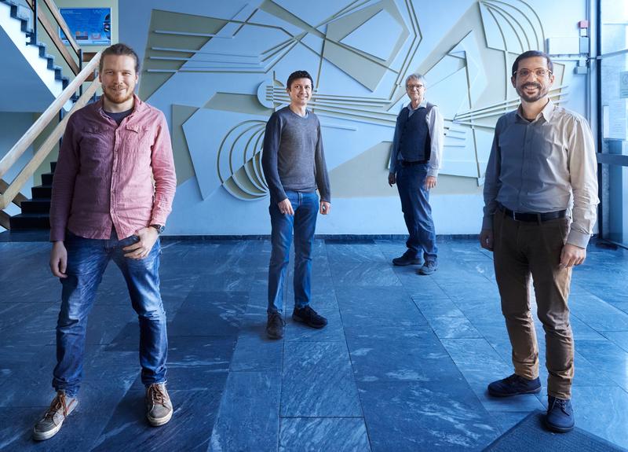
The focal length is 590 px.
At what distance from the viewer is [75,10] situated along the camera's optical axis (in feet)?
34.9

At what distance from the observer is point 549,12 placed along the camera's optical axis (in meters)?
6.49

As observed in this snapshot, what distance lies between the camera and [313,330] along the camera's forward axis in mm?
3705

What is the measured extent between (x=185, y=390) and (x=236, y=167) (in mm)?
4057

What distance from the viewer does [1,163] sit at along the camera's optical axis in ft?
15.3

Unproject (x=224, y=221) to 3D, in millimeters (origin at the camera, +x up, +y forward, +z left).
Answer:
(54, 6766, 1022)

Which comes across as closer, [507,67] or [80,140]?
[80,140]

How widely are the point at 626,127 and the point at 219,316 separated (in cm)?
463

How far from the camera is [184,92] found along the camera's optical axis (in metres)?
6.55

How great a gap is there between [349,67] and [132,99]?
443 centimetres

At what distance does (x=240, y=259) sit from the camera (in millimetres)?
5781

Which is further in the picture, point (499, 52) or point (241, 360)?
point (499, 52)

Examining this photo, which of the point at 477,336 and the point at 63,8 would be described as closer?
the point at 477,336

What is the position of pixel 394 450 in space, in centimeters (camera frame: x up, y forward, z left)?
(-88, 232, -31)

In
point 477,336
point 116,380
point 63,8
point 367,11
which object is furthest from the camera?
point 63,8

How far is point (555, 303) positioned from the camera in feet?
8.18

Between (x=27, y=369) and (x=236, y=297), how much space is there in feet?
5.45

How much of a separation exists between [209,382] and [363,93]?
444 cm

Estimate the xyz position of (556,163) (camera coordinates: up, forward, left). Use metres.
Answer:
(0.26, 2.46, -1.01)

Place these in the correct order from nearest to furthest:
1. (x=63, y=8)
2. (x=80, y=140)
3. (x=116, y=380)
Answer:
1. (x=80, y=140)
2. (x=116, y=380)
3. (x=63, y=8)

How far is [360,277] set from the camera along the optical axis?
5.08m

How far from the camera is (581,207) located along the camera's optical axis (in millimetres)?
2389

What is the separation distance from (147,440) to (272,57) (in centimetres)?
494
